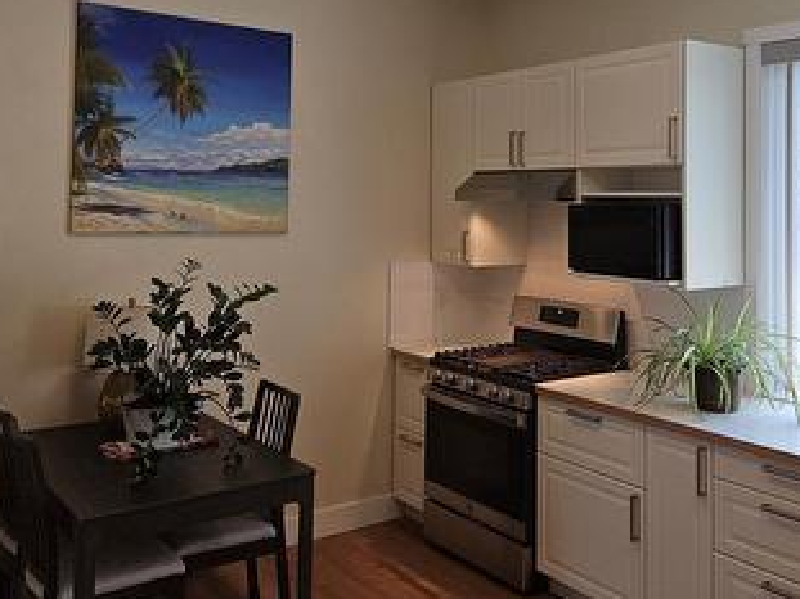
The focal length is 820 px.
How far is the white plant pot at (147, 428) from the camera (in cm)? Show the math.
Opposite edges: (127, 439), (181, 440)
Physical size: about 19.3 cm
Apparent size = sqrt((181 - 127)^2 + (440 - 439)^2) = 54 px
Distance from the camera = focal length * physical size / apparent size = 820 * 19.3 / 54 = 293.1 cm
